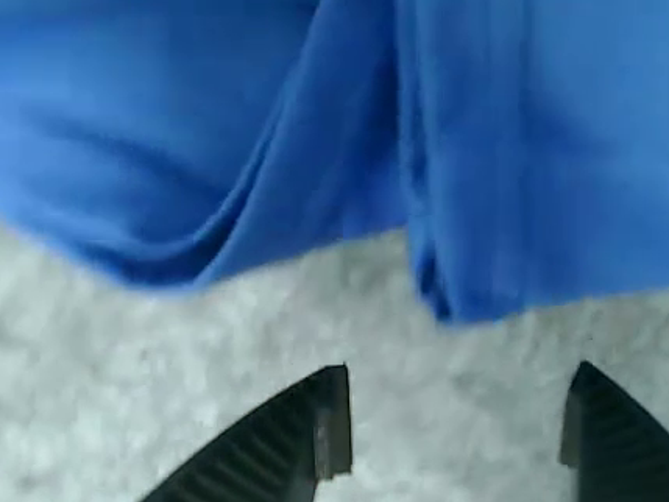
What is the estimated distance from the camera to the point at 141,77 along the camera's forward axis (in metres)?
0.134

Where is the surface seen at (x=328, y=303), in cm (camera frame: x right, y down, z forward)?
(-0.1, 1.1, 15.1)

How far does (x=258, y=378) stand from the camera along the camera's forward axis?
159 mm

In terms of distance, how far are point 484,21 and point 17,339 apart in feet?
0.384

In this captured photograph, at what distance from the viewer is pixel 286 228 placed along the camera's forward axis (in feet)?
0.461

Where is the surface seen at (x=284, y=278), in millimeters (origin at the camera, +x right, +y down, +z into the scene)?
(-10, 6, 150)

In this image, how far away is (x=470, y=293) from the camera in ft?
0.477

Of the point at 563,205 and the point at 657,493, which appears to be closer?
the point at 657,493

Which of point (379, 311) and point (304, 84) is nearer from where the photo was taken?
point (304, 84)

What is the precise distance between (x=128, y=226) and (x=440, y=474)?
9.2 cm

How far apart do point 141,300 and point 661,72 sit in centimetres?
11.4

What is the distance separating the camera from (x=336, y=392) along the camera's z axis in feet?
0.402

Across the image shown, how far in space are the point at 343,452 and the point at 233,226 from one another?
0.049 m

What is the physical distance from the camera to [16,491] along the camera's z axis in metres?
0.175

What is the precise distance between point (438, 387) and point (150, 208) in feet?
0.241

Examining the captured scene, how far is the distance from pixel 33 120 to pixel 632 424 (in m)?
0.115

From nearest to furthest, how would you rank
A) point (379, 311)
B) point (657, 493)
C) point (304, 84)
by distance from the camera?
1. point (657, 493)
2. point (304, 84)
3. point (379, 311)

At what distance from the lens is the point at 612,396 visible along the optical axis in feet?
0.385

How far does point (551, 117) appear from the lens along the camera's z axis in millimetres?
134

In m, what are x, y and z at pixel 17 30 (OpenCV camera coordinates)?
(-0.053, -0.037, 0.126)

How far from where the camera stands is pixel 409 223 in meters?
0.142

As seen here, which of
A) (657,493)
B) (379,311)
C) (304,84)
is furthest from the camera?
(379,311)

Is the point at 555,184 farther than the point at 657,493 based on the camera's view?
Yes
